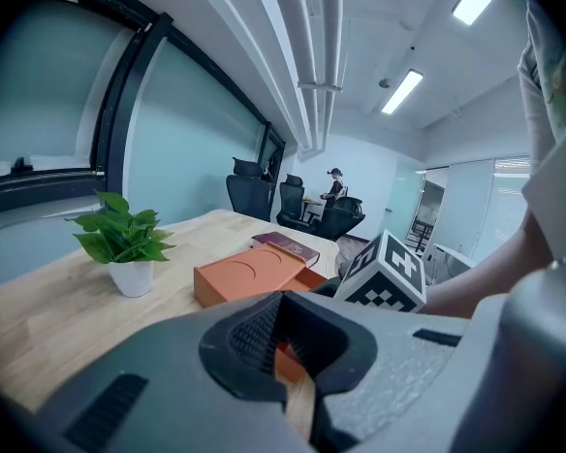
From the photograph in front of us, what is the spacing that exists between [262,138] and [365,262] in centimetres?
211.3

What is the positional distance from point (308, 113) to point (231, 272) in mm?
2131

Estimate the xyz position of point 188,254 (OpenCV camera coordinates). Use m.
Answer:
(-0.292, 0.090, 0.405)

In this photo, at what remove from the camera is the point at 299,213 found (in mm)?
2449

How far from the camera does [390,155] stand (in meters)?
2.94

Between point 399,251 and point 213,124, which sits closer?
point 399,251

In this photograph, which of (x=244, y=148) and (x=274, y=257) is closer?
(x=274, y=257)

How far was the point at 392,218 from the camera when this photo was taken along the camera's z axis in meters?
3.24

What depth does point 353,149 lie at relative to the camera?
3.12 m

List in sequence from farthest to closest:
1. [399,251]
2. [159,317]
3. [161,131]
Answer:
[161,131] → [159,317] → [399,251]

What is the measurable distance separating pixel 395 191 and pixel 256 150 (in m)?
3.43

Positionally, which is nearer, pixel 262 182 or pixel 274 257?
pixel 274 257

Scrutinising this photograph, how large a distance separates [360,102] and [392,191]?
227.9 centimetres

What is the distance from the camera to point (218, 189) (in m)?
1.38

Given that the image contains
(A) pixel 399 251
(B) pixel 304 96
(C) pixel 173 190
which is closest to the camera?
(A) pixel 399 251

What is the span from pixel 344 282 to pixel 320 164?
3691mm

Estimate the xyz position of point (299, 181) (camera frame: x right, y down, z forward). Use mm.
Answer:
(286, -748, 2377)

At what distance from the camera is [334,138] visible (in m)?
3.15

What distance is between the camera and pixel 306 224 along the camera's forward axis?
1363mm

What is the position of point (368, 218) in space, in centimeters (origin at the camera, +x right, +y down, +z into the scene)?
(215.5, -18.2, 338.7)

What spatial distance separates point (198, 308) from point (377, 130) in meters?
4.43

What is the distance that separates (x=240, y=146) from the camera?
58.71 inches

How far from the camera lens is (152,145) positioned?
60.7 centimetres
